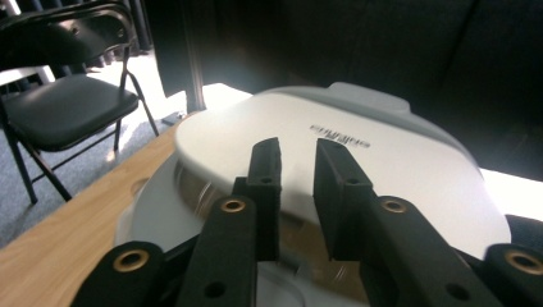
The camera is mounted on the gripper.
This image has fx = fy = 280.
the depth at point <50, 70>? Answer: Depth: 1.554 m.
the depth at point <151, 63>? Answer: Depth: 2.171 m.
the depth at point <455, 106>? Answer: Depth: 1.117 m.
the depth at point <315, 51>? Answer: Depth: 1.255 m.
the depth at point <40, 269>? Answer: Depth: 0.362 m.
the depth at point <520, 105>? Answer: Depth: 1.017 m.
